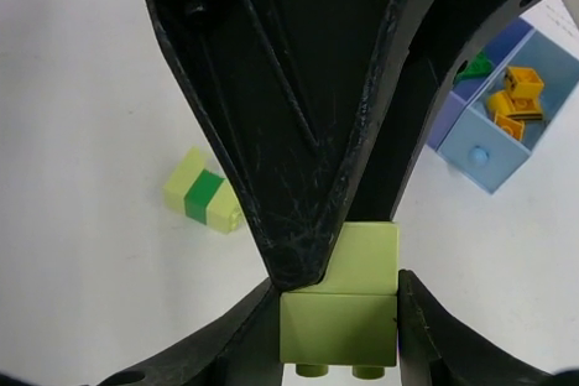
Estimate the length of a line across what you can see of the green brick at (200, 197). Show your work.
Actual span ≈ 4.1 cm
Edges: (192, 217), (211, 172)
Span in the image = √((211 − 192)² + (217 − 172)²) = 49 px
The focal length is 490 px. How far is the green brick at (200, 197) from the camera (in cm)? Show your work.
Distance from the camera = focal length × actual span ÷ span in the image = 490 × 4.1 ÷ 49 = 41.0 cm
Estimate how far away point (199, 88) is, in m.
0.118
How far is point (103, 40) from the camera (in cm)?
46.9
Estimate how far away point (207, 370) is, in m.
0.077
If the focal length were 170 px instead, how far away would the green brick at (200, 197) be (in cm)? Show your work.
Distance from the camera = focal length × actual span ÷ span in the image = 170 × 4.1 ÷ 49 = 14.2 cm
